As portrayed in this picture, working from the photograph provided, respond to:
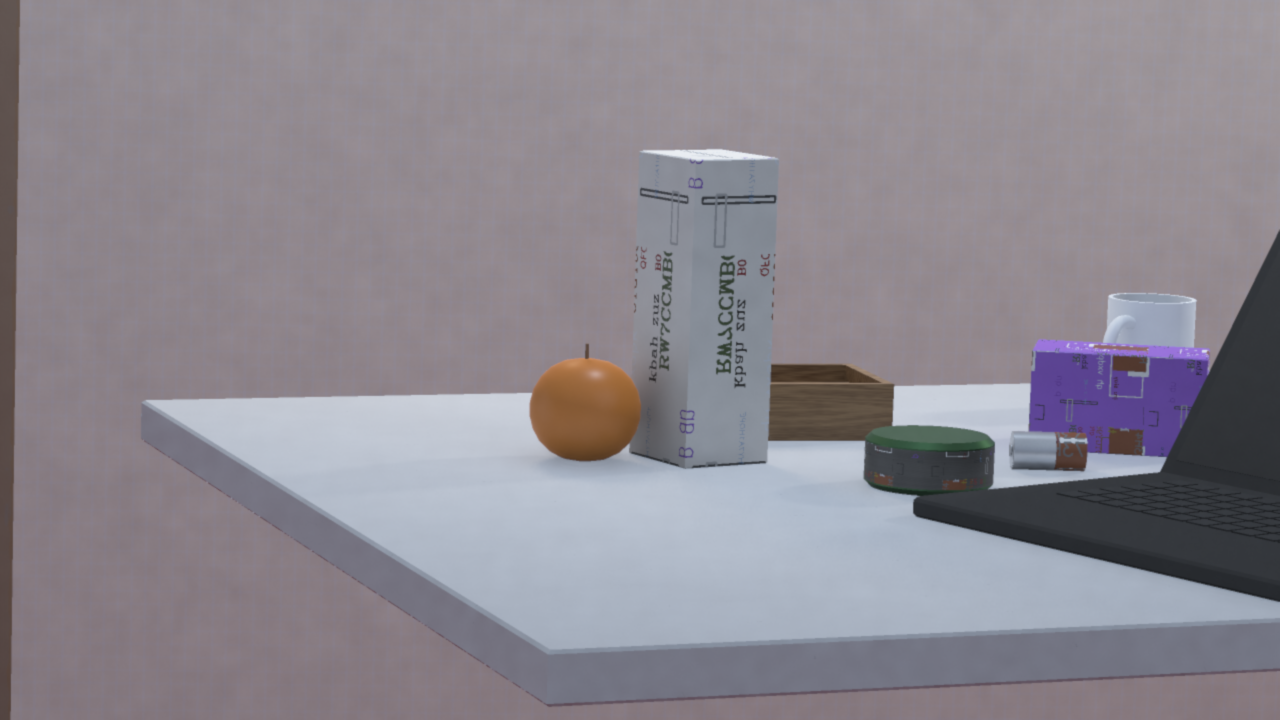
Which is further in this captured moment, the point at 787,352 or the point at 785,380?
the point at 787,352

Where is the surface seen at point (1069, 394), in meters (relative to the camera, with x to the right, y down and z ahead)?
(0.300, 0.024, 2.735)

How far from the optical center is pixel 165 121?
5063 mm

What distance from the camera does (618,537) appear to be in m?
2.343

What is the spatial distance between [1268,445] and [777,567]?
43.0 centimetres

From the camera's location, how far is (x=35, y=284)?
507.5cm

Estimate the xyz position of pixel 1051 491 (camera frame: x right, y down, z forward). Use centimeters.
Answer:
(26.2, 8.4, 249.2)

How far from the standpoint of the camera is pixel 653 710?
5.234 meters

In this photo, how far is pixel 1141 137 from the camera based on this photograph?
5.196 metres

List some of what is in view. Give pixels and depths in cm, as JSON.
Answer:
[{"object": "can", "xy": [928, 460], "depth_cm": 252.3}, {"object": "battery", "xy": [1048, 451], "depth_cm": 264.0}]

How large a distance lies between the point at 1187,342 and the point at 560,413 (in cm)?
57.9

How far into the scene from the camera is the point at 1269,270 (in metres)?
2.616

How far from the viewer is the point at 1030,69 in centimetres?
516.8

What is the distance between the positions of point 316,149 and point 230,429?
240.3 centimetres

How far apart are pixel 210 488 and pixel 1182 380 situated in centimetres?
259.4

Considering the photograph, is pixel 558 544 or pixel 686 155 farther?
pixel 686 155

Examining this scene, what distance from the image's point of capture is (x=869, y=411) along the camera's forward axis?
108.49 inches

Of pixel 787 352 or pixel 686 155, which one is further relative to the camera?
pixel 787 352
